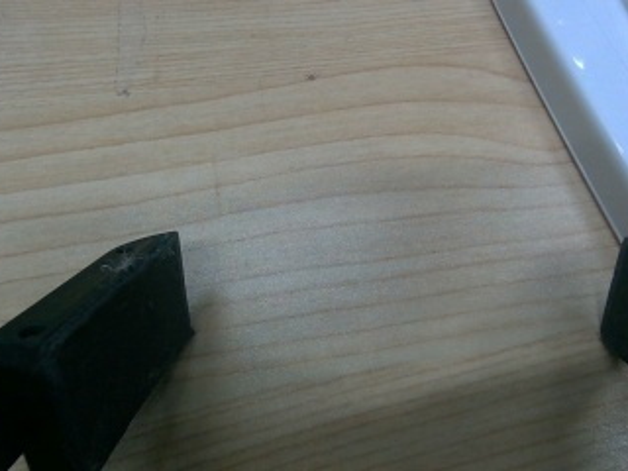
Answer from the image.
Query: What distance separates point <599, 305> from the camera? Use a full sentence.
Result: In camera coordinates, point <599, 305> has a depth of 92 millimeters.
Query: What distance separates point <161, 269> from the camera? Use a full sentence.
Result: In camera coordinates, point <161, 269> has a depth of 77 millimeters.
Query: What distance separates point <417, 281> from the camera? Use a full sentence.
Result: In camera coordinates, point <417, 281> has a depth of 99 millimeters.
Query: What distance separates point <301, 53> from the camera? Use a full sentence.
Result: In camera coordinates, point <301, 53> has a depth of 132 millimeters.
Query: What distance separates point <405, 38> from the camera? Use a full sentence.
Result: In camera coordinates, point <405, 38> has a depth of 132 millimeters.
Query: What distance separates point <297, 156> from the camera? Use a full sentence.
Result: In camera coordinates, point <297, 156> has a depth of 116 millimeters.
